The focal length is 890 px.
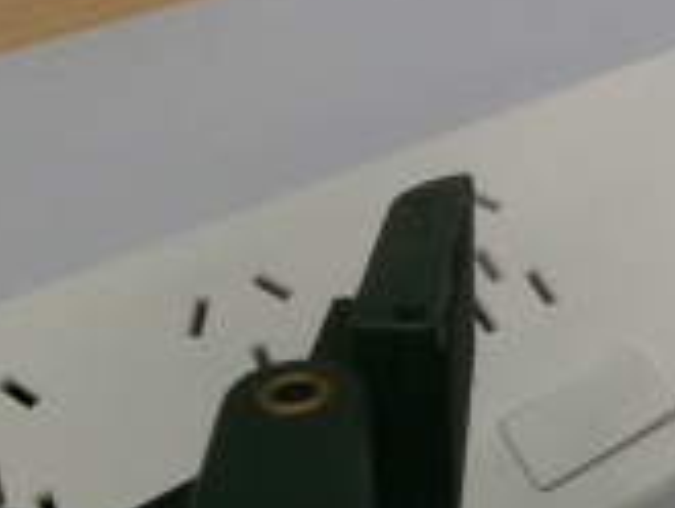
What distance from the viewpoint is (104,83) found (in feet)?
0.79

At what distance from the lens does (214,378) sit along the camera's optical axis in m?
0.16

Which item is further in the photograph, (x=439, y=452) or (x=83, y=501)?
(x=83, y=501)

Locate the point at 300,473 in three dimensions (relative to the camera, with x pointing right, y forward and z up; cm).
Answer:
(-0.2, 6.5, -1.5)

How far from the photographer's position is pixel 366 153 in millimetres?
220

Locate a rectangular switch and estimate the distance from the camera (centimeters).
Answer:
(591, 419), 14.5 centimeters

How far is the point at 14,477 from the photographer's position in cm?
15.2

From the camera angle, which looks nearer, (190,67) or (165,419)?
(165,419)

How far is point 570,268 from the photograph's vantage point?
0.17 meters

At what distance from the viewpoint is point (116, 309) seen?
169mm

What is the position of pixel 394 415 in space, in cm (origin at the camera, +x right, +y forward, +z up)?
(0.5, 7.9, -1.4)

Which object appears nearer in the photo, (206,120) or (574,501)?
(574,501)

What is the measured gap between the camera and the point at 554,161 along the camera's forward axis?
0.18 m

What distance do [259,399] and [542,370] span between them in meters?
0.09

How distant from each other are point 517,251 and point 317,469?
0.361 ft

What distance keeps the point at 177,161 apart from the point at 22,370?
7.4cm

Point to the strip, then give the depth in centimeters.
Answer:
[92,383], 16.1 centimeters

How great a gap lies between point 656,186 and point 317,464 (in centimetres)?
13.1

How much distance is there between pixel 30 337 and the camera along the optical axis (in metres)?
0.17
